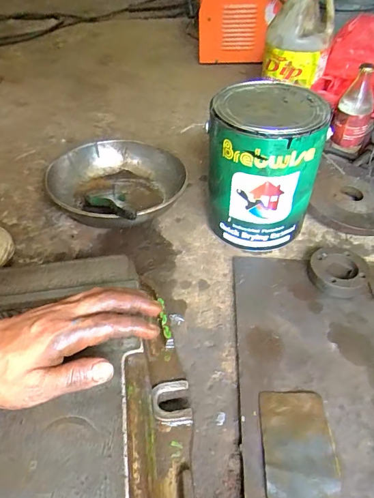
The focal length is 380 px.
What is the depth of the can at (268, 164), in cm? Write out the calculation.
Edges: (268, 80), (268, 251)
Real size ≈ 26.1 cm
Apparent size = 251 - 80 = 171 px
Distance from the camera = focal length * real size / apparent size = 380 * 26.1 / 171 = 58.0 cm
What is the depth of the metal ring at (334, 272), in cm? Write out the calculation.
Edges: (307, 272), (369, 272)
Real size ≈ 8.8 cm
Apparent size = 369 - 307 = 62 px
Distance from the camera = focal length * real size / apparent size = 380 * 8.8 / 62 = 53.9 cm
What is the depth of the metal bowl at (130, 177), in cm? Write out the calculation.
Edges: (44, 183), (186, 183)
Real size ≈ 25.8 cm
Apparent size = 186 - 44 = 142 px
Distance from the camera = focal length * real size / apparent size = 380 * 25.8 / 142 = 69.0 cm
